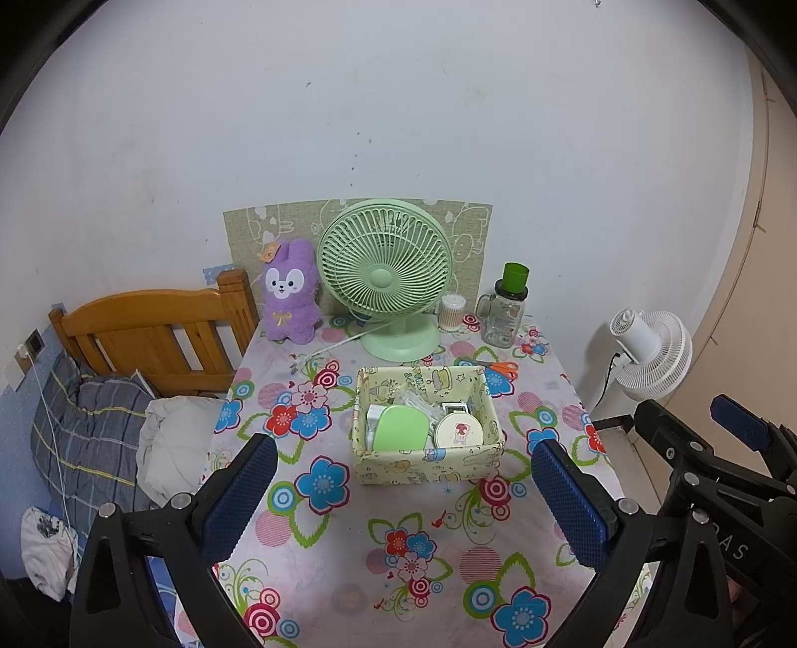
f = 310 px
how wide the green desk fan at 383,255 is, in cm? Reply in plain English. The real-world width of the green desk fan at 383,255 is close to 21.5cm.
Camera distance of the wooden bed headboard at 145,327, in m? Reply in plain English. From where the picture was taken, the wooden bed headboard at 145,327 is about 0.668m away.
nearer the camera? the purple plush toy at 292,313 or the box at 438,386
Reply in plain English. Of the purple plush toy at 292,313 and the box at 438,386, nearest the camera position is the box.
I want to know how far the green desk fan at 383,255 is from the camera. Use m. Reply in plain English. From the viewpoint of this photo, the green desk fan at 383,255 is 0.432m away.
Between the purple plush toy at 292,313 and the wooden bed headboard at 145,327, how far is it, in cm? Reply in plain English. The distance from the wooden bed headboard at 145,327 to the purple plush toy at 292,313 is 53.1cm.
